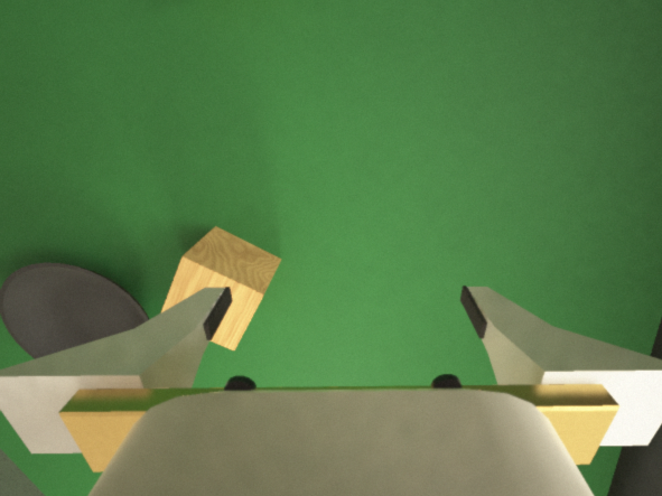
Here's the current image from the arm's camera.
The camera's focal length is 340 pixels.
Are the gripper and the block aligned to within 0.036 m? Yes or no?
No.

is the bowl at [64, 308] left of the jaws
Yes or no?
Yes.

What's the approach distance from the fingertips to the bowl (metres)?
Still 0.126 m.

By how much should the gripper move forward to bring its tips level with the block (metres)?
Approx. 0.084 m.

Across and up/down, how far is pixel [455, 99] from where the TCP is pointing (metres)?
Shift 0.061 m right and 0.050 m up.

